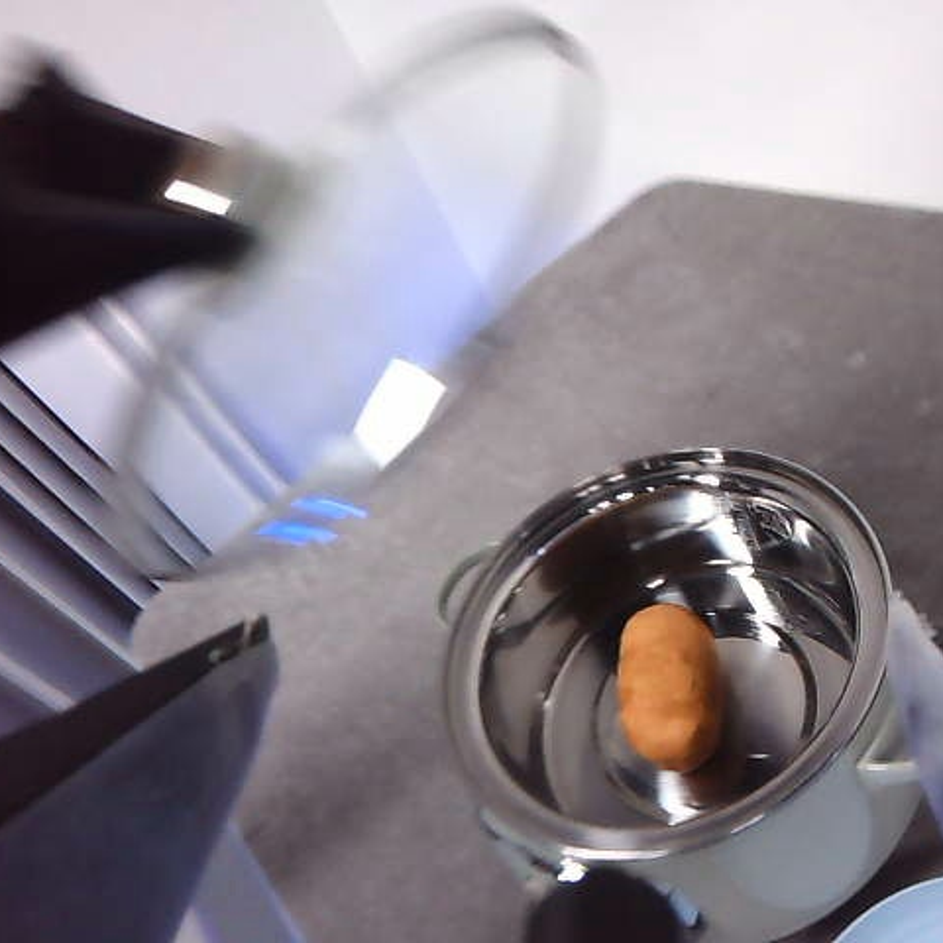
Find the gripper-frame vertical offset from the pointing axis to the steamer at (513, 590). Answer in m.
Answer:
down: 0.179
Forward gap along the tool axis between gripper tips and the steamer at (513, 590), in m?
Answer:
0.337
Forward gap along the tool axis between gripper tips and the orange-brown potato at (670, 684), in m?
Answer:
0.269
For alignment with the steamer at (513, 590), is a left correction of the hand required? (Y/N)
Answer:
Y
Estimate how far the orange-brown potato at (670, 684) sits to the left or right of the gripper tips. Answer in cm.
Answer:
right: 4.3
